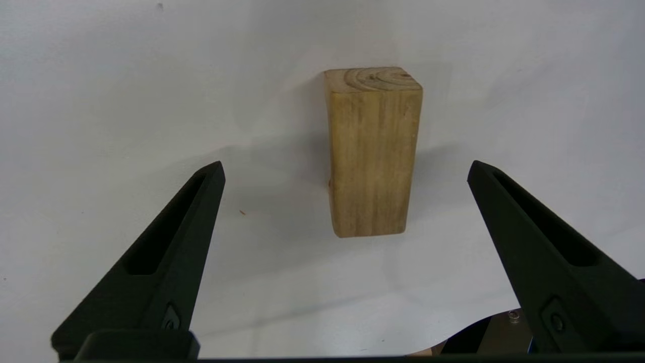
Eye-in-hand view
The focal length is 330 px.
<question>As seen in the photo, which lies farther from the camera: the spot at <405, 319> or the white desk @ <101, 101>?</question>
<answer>the spot at <405, 319></answer>
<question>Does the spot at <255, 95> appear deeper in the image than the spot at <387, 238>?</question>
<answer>no</answer>
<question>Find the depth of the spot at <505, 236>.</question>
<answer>10.0 centimeters</answer>
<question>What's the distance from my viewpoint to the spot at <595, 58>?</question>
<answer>13.0 centimeters</answer>
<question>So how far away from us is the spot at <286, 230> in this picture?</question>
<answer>16.4 centimeters</answer>
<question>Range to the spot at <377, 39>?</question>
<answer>11.9 centimeters</answer>
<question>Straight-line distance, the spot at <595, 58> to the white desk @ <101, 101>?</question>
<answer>19.5 centimeters</answer>
